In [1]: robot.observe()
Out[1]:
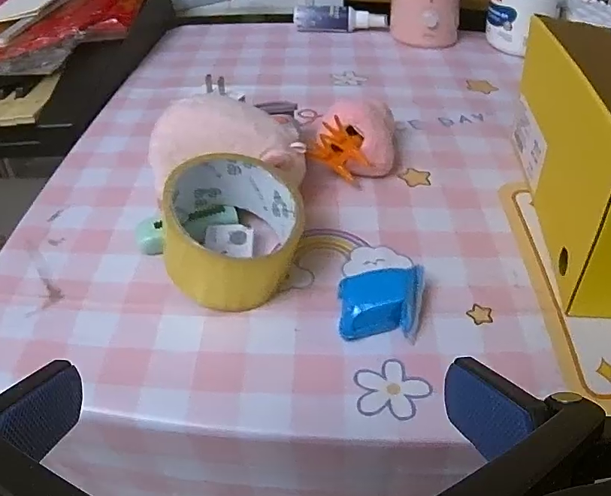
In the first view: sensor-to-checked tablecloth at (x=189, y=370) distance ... 29.7cm
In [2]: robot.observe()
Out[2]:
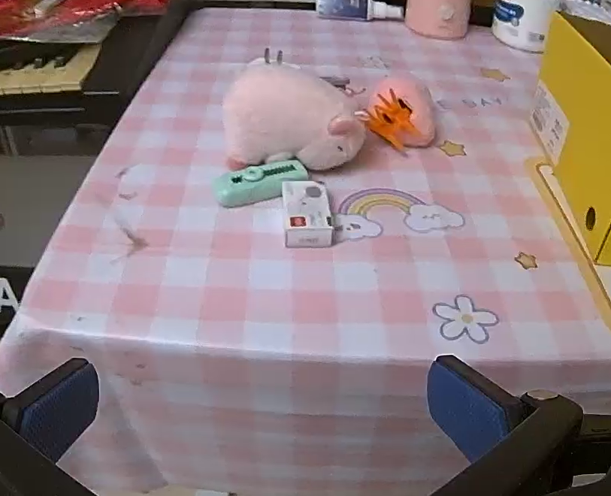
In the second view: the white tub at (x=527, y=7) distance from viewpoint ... 65.5cm
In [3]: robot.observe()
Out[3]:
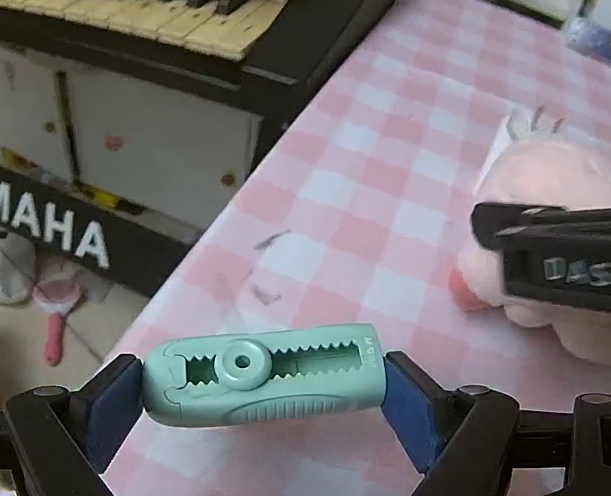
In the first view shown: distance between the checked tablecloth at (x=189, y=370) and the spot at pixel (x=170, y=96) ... 34.6cm
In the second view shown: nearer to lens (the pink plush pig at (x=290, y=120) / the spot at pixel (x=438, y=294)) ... the spot at pixel (x=438, y=294)
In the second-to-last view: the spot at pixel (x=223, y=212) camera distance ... 39.8cm
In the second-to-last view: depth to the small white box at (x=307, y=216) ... 37.3cm
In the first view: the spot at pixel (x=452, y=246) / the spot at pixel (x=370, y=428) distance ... 15.3cm
